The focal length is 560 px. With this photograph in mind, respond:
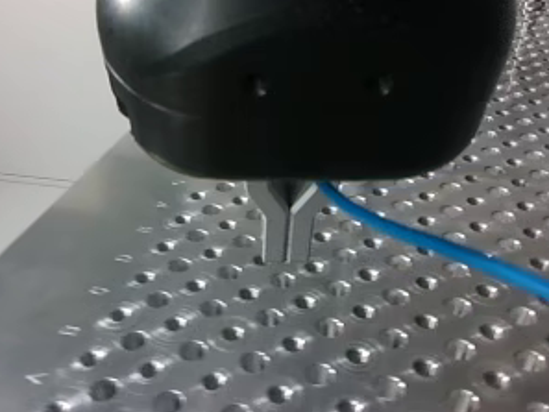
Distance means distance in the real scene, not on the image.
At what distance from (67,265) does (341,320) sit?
105mm

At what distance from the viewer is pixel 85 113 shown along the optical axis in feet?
4.706

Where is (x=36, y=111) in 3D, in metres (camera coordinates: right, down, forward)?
(-0.629, -0.249, 1.463)

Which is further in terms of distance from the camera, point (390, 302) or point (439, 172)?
point (439, 172)

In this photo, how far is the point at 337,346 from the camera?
0.177 m

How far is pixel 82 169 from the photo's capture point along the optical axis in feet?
5.039

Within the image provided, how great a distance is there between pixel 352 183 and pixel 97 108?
1279mm

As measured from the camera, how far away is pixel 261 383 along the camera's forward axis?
0.164 m

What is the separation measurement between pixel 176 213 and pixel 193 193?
0.058ft

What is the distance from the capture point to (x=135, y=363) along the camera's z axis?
0.170 metres

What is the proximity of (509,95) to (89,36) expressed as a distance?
116.9 cm

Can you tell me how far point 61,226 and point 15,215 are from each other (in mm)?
1365

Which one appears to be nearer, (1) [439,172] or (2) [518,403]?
(2) [518,403]

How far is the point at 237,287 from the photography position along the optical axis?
201mm

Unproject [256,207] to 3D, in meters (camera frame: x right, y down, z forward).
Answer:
(-0.008, 0.001, 0.245)

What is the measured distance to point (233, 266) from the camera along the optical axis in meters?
0.211

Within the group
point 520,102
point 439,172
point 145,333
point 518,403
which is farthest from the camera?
point 520,102

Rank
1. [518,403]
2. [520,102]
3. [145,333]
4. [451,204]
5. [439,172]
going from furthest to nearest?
1. [520,102]
2. [439,172]
3. [451,204]
4. [145,333]
5. [518,403]

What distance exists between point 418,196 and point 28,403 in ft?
0.577

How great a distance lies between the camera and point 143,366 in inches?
6.65

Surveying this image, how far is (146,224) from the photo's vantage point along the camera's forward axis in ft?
0.769

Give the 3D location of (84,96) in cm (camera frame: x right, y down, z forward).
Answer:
(-48.1, -27.6, 140.8)

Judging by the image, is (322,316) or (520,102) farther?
(520,102)
